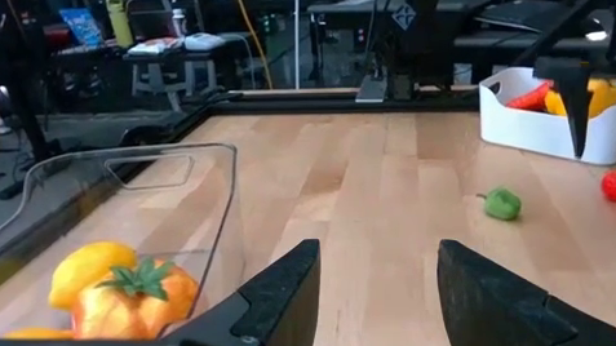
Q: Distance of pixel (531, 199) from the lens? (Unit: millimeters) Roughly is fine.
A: 446 mm.
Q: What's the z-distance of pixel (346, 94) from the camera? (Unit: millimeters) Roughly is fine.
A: 830 mm.
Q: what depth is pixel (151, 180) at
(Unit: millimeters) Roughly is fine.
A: 590 mm.
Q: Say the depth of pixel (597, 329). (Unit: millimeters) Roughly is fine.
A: 57 mm.
